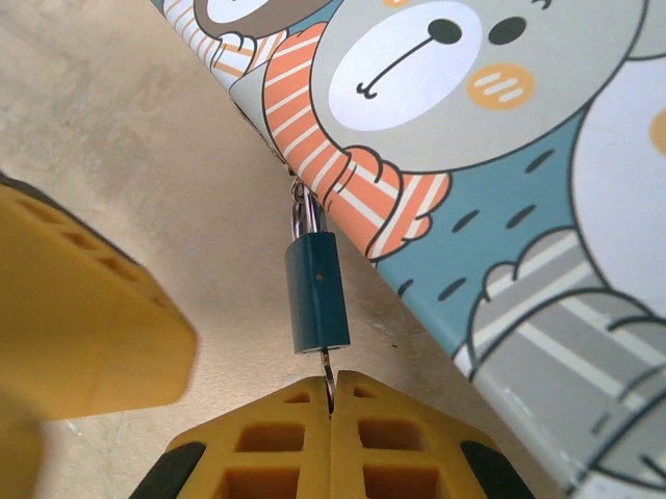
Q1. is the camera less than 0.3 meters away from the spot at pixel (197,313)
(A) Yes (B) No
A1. (A) Yes

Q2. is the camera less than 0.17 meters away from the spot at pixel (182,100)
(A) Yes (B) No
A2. (B) No

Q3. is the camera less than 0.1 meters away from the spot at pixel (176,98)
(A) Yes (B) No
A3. (B) No

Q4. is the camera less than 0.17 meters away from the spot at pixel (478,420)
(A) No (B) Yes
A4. (B) Yes

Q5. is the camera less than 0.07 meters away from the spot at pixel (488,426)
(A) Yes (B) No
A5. (B) No

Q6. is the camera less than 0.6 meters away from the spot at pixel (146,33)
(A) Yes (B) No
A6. (A) Yes

